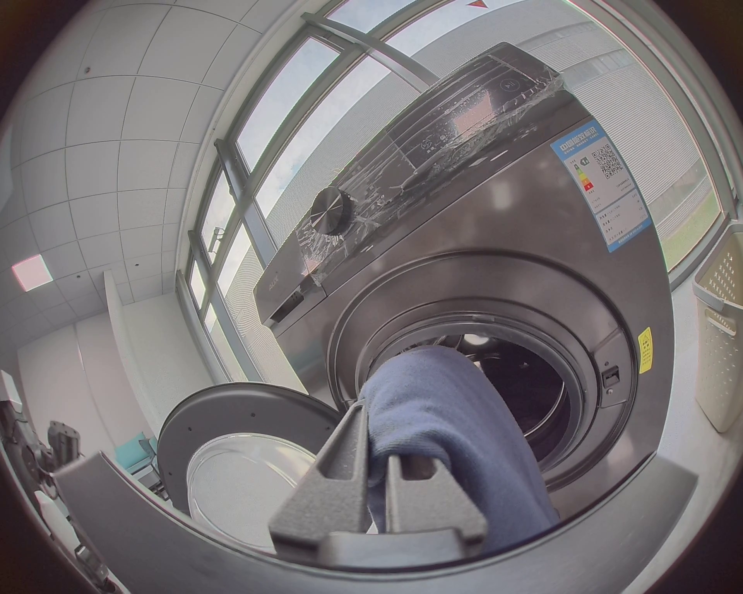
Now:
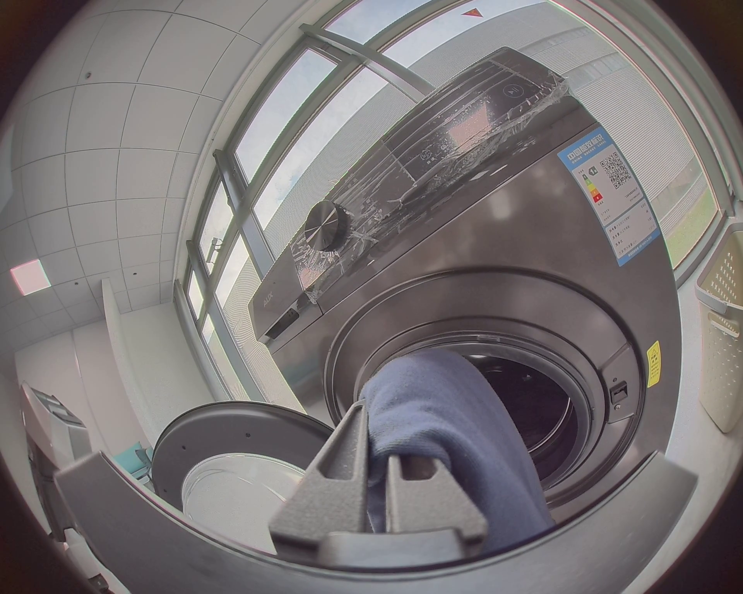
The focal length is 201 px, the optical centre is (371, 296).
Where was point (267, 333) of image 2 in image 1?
[272, 317]
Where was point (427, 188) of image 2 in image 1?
[427, 175]
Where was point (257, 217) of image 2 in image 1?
[259, 206]
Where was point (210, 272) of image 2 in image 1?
[212, 261]
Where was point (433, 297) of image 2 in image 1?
[432, 278]
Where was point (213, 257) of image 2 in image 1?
[215, 247]
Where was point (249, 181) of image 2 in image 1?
[250, 170]
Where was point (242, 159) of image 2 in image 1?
[243, 148]
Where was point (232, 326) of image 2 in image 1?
[234, 315]
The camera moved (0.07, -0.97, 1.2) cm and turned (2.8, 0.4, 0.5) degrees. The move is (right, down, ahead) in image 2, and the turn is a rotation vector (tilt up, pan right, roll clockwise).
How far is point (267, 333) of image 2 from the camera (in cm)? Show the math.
In image 1: (272, 317)
Lens distortion: too large to triangulate
Depth by eye: about 34.3 cm
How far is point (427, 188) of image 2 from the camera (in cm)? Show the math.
In image 1: (427, 175)
Lens distortion: too large to triangulate
Depth by eye: about 16.1 cm
